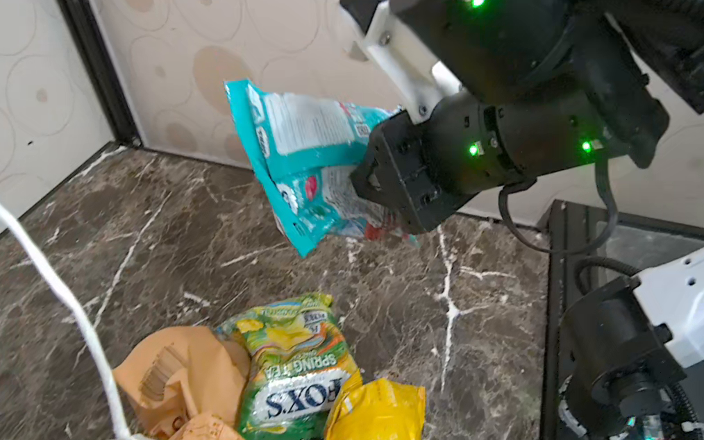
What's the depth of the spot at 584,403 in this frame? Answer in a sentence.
The distance between the camera and the spot at 584,403 comes out to 39.7 centimeters.
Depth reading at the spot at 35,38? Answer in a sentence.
From the viewpoint of this photo, the spot at 35,38 is 71.5 centimeters away.
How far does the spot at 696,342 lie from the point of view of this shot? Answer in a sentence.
The camera sees the spot at 696,342 at a depth of 30.6 centimeters.
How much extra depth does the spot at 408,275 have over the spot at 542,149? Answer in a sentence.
The extra depth of the spot at 408,275 over the spot at 542,149 is 35.5 centimeters.
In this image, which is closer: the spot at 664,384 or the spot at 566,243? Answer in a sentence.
Between the spot at 664,384 and the spot at 566,243, the lens is nearest to the spot at 664,384.
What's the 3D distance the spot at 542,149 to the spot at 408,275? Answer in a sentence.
The Euclidean distance from the spot at 542,149 to the spot at 408,275 measures 36.9 centimeters.
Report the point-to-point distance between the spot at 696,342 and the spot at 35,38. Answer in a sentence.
Going straight from the spot at 696,342 to the spot at 35,38 covers 85.6 centimeters.
